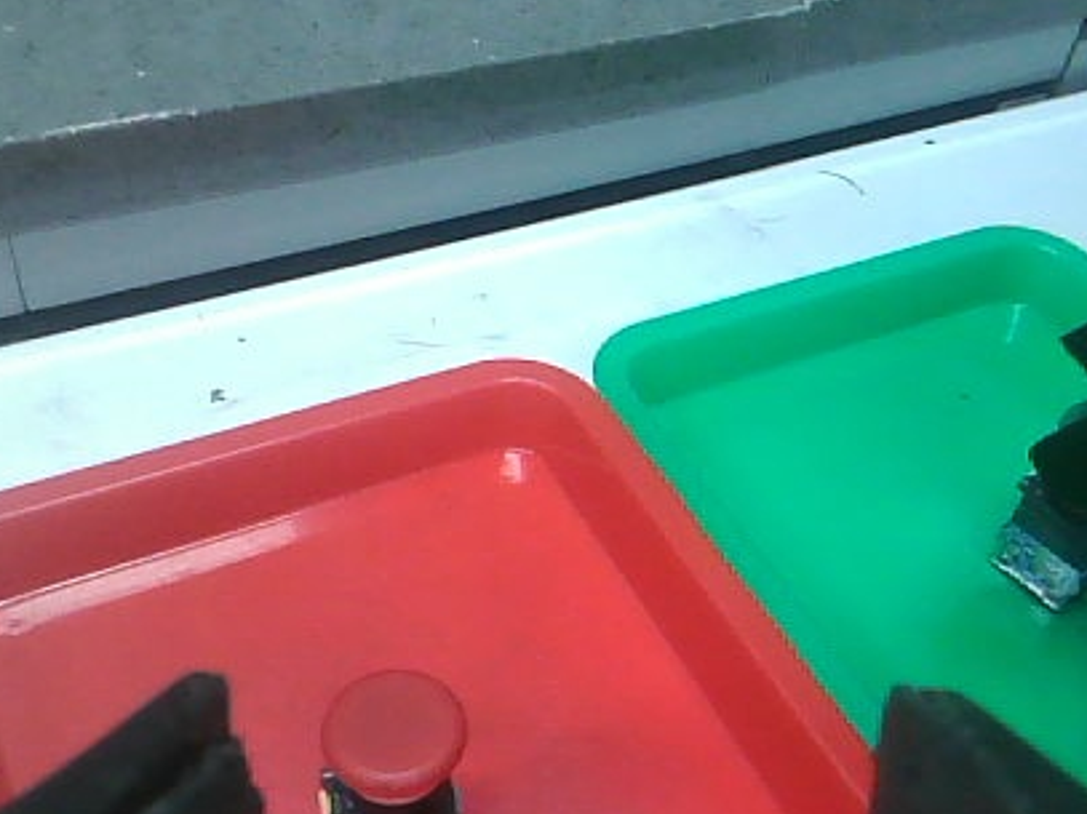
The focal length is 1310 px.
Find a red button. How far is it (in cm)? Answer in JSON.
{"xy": [393, 737], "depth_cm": 34.1}
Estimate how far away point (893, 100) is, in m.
0.721
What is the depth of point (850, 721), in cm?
41.6
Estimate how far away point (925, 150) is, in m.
0.727
